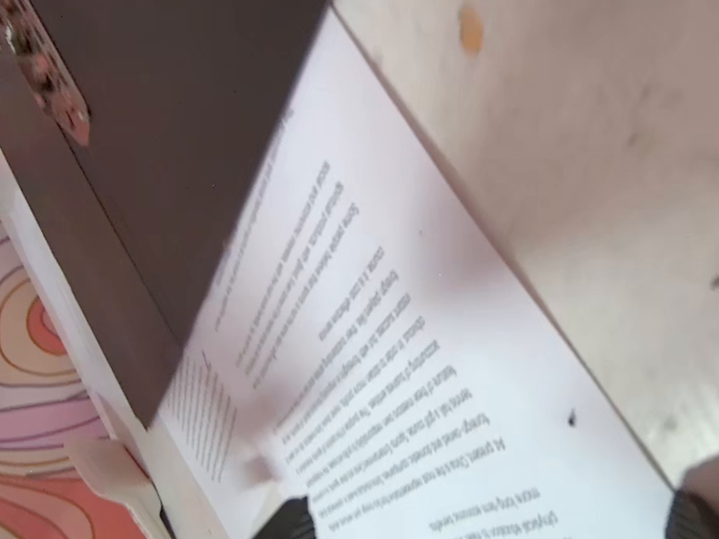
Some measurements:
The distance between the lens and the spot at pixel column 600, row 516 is 105 mm.
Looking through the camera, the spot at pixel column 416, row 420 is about 151 mm away.
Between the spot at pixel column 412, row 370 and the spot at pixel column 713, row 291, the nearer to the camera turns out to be the spot at pixel column 713, row 291.
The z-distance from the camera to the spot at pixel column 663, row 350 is 78 mm.
